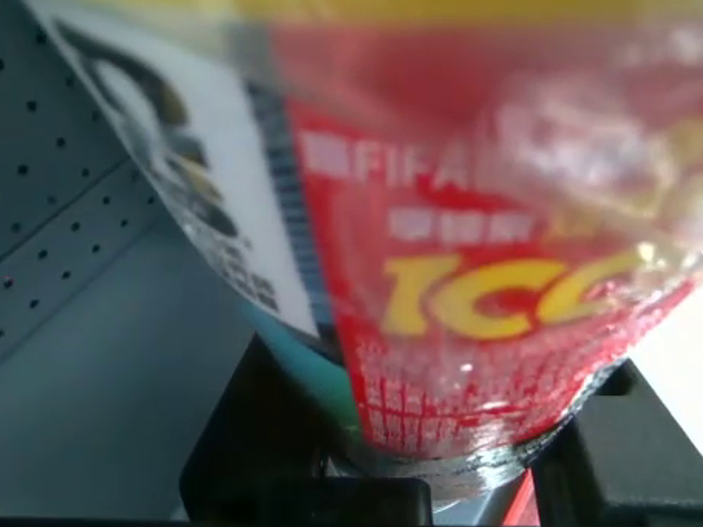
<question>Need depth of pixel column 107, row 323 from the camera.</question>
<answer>0.322 m.</answer>
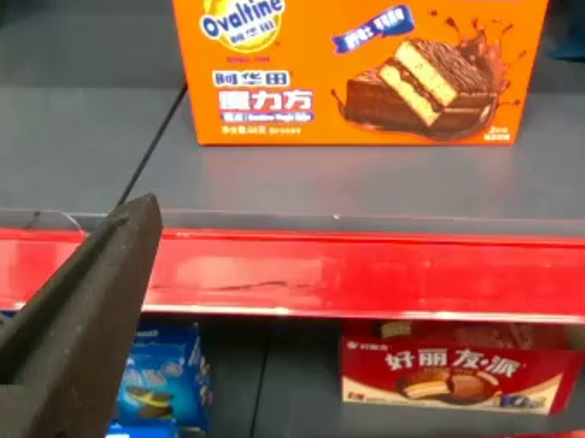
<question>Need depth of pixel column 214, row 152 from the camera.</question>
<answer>0.318 m.</answer>
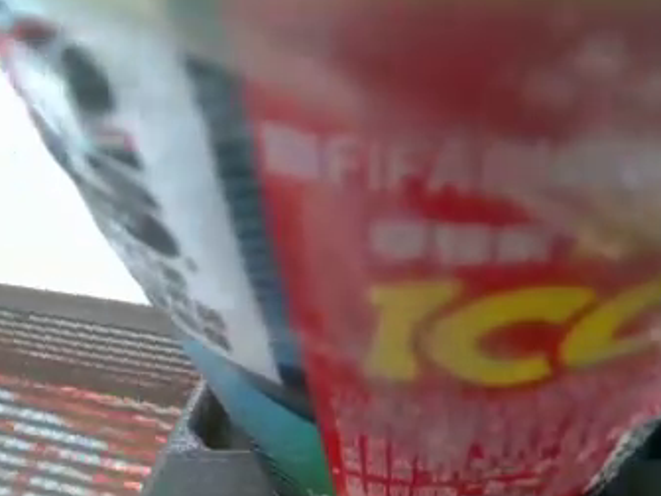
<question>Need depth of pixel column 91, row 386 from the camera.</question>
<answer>0.458 m.</answer>
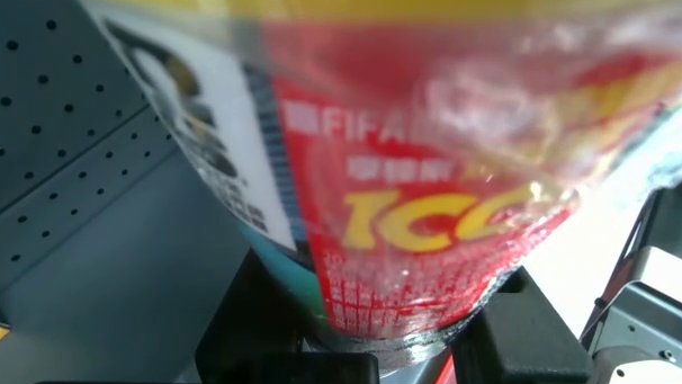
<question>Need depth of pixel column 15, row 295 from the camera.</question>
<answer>0.265 m.</answer>
